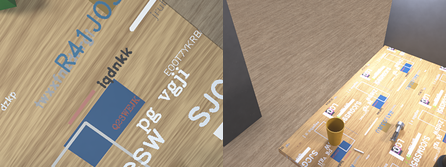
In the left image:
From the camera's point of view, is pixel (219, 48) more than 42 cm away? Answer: nope
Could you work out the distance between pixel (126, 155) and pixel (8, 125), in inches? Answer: 5.4
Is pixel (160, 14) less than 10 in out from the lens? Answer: yep
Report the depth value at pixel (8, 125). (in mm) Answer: 199
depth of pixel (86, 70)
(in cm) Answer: 19.5
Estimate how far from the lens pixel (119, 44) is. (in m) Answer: 0.193
